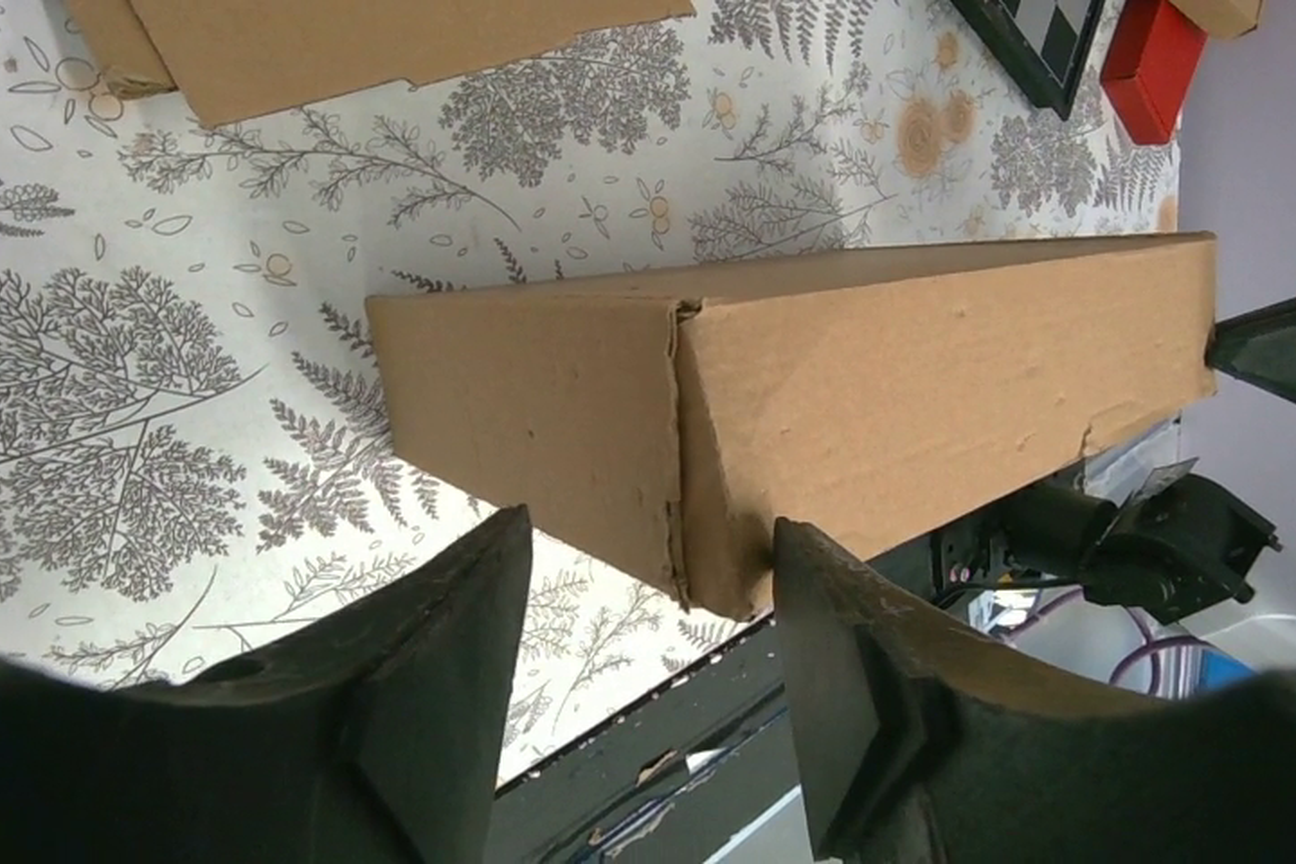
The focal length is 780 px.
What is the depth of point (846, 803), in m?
0.093
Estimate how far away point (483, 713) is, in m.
0.112
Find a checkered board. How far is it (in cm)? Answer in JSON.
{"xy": [1055, 49], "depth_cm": 48.5}
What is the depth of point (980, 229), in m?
0.503
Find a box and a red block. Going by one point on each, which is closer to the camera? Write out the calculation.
Box: pixel (848, 391), depth ≈ 16.6 cm
Red block: pixel (1156, 44), depth ≈ 55.9 cm
Comparison: 16.6 < 55.9
Closer: box
